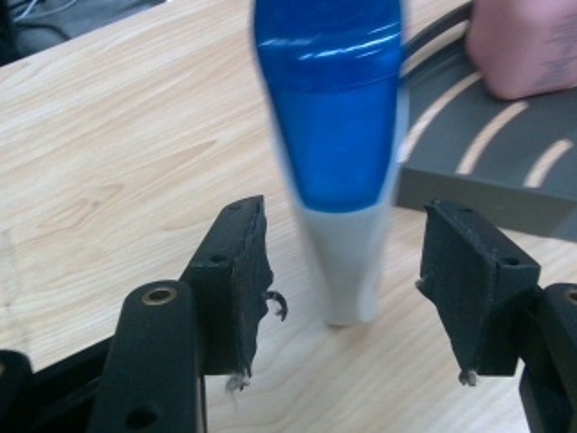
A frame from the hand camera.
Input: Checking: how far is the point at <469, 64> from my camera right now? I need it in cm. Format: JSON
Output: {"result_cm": 28.5}
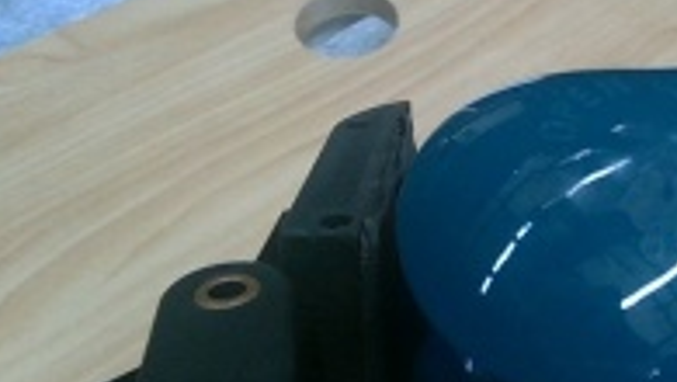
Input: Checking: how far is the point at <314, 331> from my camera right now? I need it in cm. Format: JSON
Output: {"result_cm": 8.1}
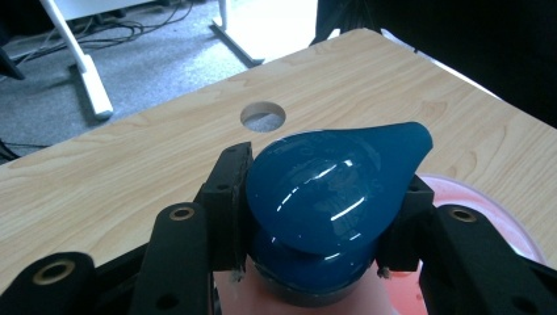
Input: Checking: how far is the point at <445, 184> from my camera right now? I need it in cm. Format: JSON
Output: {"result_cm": 17.1}
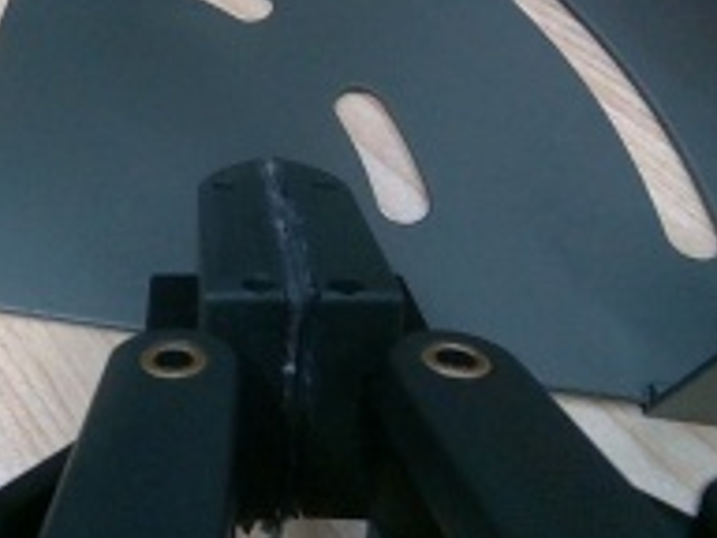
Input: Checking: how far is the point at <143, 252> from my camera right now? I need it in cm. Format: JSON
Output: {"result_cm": 11.4}
